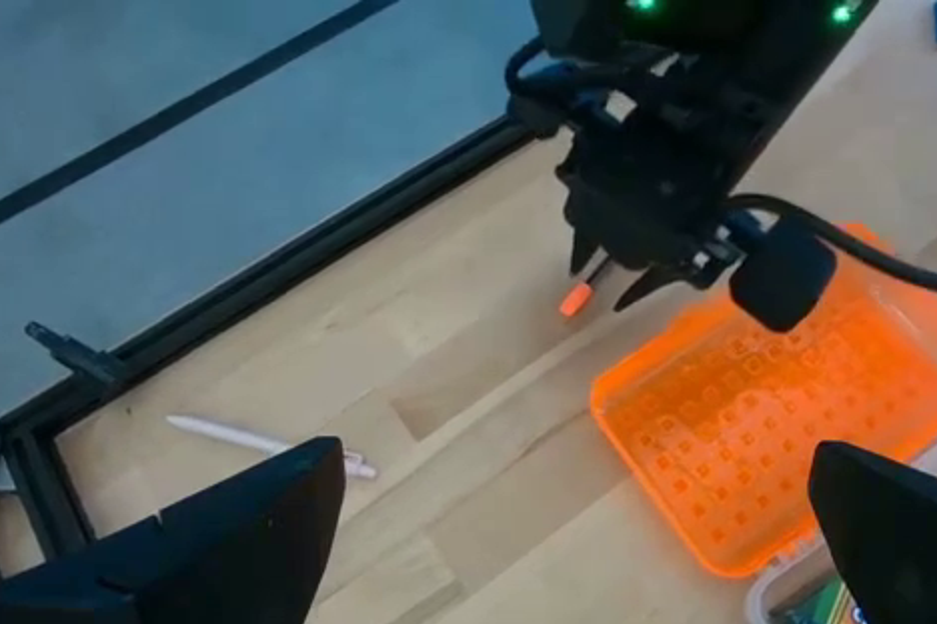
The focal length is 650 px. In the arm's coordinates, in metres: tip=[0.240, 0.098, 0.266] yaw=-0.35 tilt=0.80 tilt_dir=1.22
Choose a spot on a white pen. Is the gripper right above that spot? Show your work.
White pen: pixel (187, 423)
Where the gripper would land: (538, 620)
Gap right in the image ≈ -0.222 m
Gap up in the image ≈ 0.118 m
Image right, in the arm's axes = (cos(yaw), sin(yaw)) = (cos(-0.35), sin(-0.35)) = (0.939, -0.343)
Image up, in the arm's axes = (-sin(yaw), cos(yaw)) = (0.343, 0.939)
Move = gap right × image right + gap up × image up = -0.222 × (0.939, -0.343) + 0.118 × (0.343, 0.939) = (-0.168, 0.187) m
New position = tip + move = (0.240, 0.098) + (-0.168, 0.187) = (0.072, 0.285) m
Distance to move = √((-0.168)² + 0.187²) = 0.251 m
Lined up (within 0.02 m)? 0.251 ≥ 0.02, so no
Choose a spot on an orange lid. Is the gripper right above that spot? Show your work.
Orange lid: pixel (717, 409)
Where the gripper would land: (538, 620)
Gap right in the image ≈ 0.112 m
Gap up in the image ≈ 0.120 m
Image right, in the arm's axes = (cos(yaw), sin(yaw)) = (cos(-0.35), sin(-0.35)) = (0.939, -0.343)
Image up, in the arm's axes = (-sin(yaw), cos(yaw)) = (0.343, 0.939)
Move = gap right × image right + gap up × image up = 0.112 × (0.939, -0.343) + 0.120 × (0.343, 0.939) = (0.146, 0.074) m
New position = tip + move = (0.240, 0.098) + (0.146, 0.074) = (0.386, 0.172) m
Distance to move = √(0.146² + 0.074²) = 0.164 m
Lined up (within 0.02 m)? 0.164 ≥ 0.02, so no
